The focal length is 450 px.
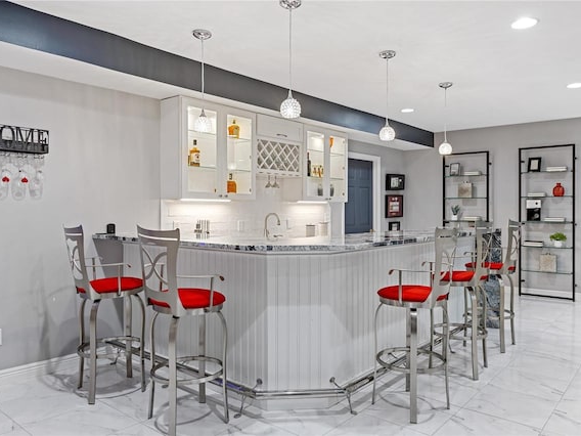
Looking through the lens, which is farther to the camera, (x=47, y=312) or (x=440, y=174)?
(x=440, y=174)

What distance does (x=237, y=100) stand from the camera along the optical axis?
445 cm

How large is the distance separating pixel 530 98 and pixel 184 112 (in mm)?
3979

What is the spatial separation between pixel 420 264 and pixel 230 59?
8.02 feet

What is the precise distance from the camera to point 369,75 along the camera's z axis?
14.5ft

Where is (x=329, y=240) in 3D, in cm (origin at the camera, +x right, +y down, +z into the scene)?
(28, 16, 319)

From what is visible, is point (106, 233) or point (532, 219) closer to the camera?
point (106, 233)

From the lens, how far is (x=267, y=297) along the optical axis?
286cm

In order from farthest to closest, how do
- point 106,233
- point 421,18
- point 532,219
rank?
point 532,219
point 106,233
point 421,18

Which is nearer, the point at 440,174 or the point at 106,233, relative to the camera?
the point at 106,233

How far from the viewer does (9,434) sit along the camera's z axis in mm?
2658

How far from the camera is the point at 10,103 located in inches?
137

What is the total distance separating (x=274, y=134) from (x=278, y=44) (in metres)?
1.58

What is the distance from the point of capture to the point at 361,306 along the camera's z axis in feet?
10.5

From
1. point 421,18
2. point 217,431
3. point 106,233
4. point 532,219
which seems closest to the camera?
point 217,431

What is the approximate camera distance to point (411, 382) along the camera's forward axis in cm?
272

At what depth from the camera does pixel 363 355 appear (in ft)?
10.6

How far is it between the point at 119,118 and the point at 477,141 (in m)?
5.46

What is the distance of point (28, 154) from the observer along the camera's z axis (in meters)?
3.53

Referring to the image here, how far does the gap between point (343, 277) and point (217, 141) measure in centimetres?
220

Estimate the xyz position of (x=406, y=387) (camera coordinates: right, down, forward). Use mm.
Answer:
(834, 1216, 3223)

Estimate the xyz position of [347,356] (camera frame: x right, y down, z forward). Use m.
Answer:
(0.39, 0.95, 3.08)

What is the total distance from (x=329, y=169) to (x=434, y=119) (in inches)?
71.0
